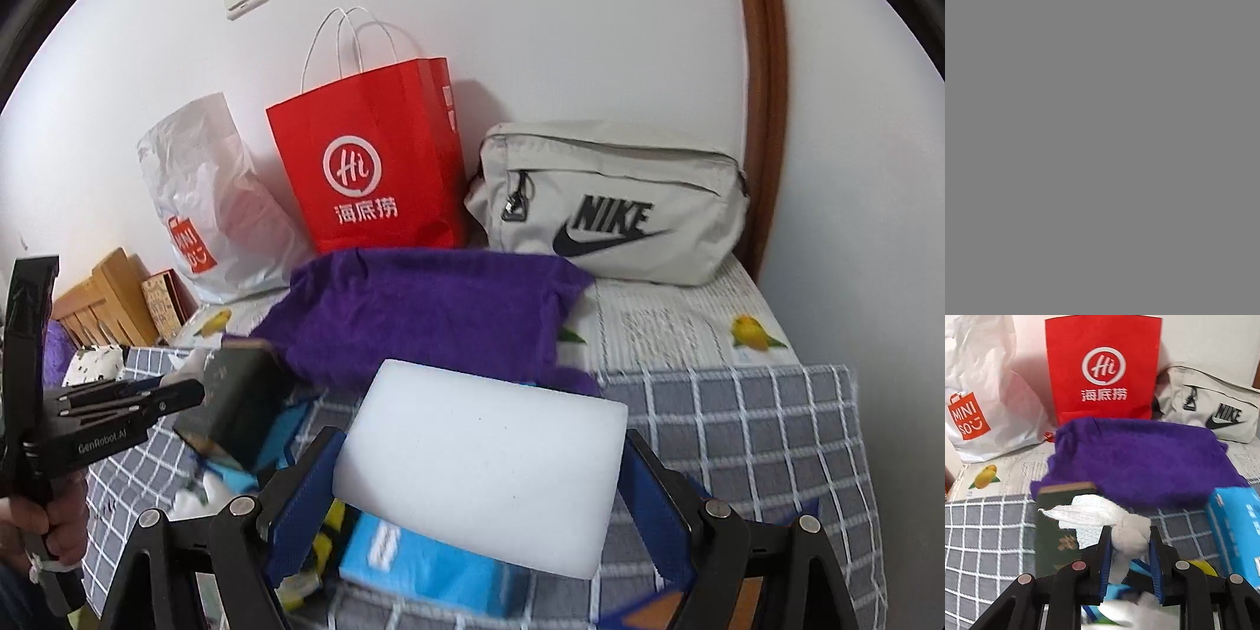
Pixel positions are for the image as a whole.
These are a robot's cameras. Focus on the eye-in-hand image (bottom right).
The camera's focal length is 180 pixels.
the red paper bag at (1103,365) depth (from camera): 31.7 centimeters
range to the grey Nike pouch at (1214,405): 35.5 centimeters
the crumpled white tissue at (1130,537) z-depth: 10.5 centimeters
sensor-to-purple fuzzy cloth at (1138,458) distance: 34.6 centimeters
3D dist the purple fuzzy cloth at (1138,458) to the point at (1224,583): 30.1 centimeters
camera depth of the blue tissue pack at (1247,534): 16.4 centimeters
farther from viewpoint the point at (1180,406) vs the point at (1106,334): the point at (1180,406)
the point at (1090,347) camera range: 28.9 centimeters
